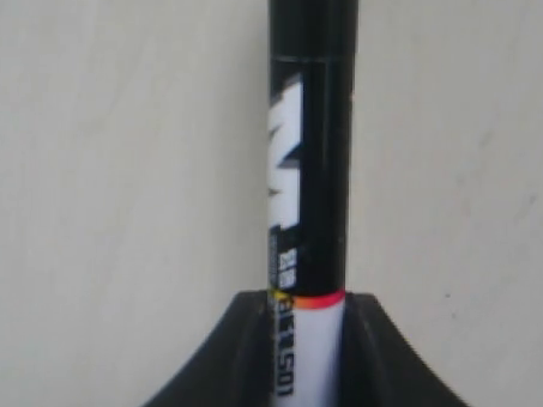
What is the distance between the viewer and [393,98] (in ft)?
0.418

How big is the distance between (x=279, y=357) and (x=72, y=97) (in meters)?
0.092

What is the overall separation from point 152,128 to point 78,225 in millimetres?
44

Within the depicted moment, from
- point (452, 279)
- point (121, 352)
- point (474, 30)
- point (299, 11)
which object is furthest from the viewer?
point (121, 352)

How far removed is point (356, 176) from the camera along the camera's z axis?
0.458 ft

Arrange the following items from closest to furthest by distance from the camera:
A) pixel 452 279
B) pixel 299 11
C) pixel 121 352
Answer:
1. pixel 299 11
2. pixel 452 279
3. pixel 121 352

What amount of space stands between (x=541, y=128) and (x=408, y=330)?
65 millimetres

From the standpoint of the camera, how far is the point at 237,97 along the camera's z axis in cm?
14.0

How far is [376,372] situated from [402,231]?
0.205 ft

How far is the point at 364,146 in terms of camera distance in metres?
0.135

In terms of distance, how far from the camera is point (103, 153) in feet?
0.528

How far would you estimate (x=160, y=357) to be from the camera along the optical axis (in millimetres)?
194

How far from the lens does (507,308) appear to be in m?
0.144

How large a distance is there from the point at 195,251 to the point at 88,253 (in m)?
0.036

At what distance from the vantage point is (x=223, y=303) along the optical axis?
17.4 centimetres

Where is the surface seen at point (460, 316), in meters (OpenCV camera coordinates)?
(0.048, 0.029, 0.150)

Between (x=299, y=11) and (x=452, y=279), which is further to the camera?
(x=452, y=279)

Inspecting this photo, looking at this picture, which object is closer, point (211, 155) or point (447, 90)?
point (447, 90)

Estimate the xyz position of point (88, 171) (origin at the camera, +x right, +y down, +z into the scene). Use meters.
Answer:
(-0.050, -0.009, 0.166)

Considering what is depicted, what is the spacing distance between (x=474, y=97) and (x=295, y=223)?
5.5 centimetres

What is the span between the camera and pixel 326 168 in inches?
3.50

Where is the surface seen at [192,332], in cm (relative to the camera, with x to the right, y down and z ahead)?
(-2.4, 3.9, 18.4)

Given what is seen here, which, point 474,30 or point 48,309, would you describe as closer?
point 474,30
